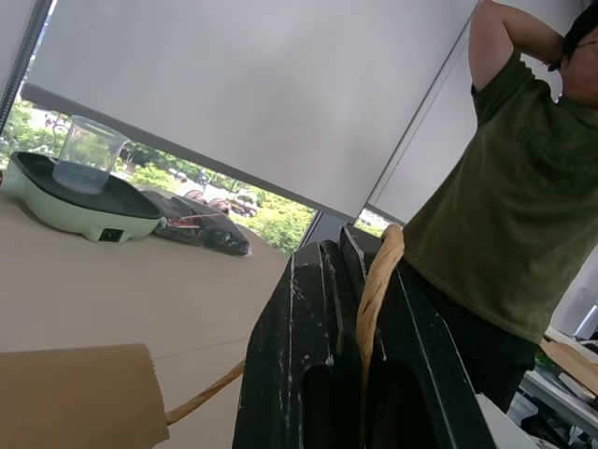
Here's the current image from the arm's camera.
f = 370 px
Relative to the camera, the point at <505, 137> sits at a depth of 85.5 centimetres.
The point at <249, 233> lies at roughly 86.3 centimetres from the camera.
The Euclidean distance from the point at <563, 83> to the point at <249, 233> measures 79.1 centimetres.
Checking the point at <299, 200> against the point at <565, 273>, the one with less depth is the point at <565, 273>.
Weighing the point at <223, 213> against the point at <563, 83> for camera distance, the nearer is the point at <223, 213>.
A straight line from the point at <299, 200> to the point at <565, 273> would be 75.1 centimetres long.
